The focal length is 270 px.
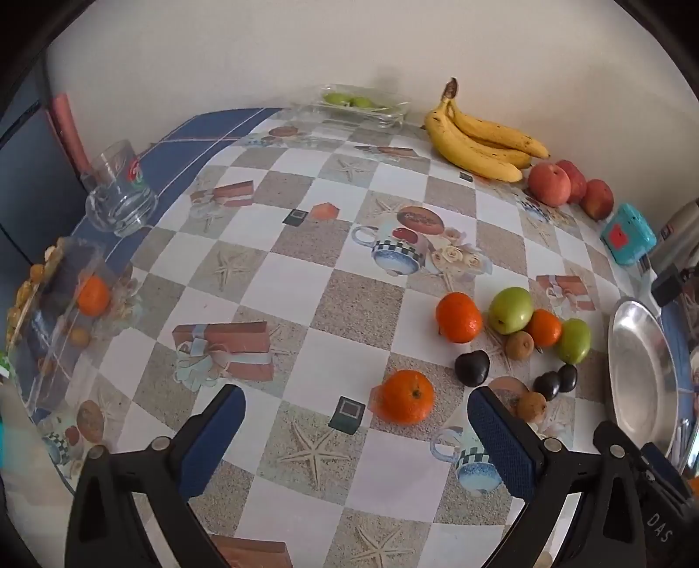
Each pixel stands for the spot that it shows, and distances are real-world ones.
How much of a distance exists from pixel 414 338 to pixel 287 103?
1.770 ft

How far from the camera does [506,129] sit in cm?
30.8

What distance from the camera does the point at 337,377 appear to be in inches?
7.64

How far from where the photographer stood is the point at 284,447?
16.7 centimetres

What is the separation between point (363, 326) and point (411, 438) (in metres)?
0.10

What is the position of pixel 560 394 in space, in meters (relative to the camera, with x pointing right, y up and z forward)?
(0.196, -0.082, 0.190)

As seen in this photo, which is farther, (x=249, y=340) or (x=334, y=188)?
(x=334, y=188)

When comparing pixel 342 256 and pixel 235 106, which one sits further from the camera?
pixel 235 106

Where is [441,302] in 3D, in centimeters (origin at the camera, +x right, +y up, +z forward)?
(6.7, 0.4, 19.9)

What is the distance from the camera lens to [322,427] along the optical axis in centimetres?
17.6

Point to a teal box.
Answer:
(628, 235)

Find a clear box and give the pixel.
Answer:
(61, 315)

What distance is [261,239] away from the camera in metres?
0.25

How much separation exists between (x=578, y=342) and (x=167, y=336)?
1.216 feet

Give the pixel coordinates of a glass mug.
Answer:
[120, 197]

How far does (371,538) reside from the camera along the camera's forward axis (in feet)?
0.45

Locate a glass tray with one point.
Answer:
[354, 107]

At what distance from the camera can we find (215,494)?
0.14 m

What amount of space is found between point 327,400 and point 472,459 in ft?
0.39

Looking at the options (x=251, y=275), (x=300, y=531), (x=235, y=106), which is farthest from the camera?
(x=235, y=106)

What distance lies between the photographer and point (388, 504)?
150 millimetres
